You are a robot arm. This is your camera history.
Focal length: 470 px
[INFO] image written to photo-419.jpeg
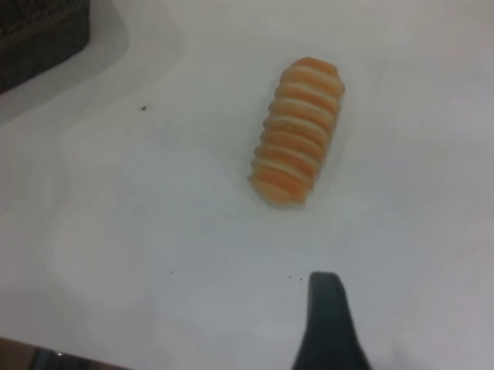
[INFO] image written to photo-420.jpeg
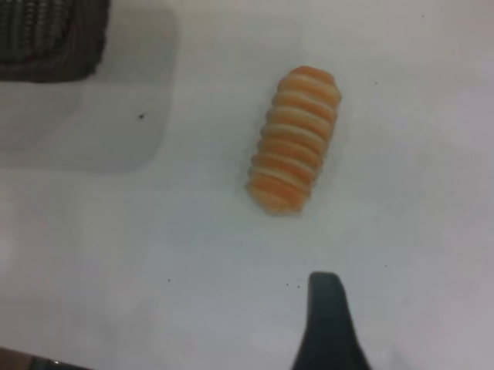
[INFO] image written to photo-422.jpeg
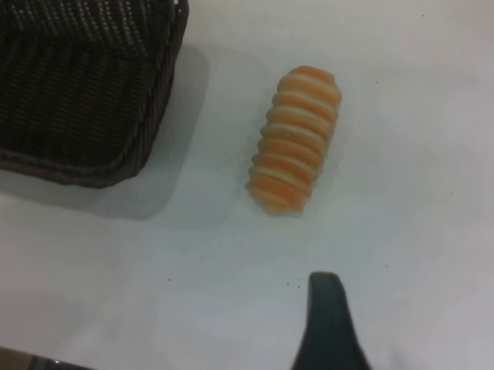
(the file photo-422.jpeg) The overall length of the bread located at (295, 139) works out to 0.145 m.
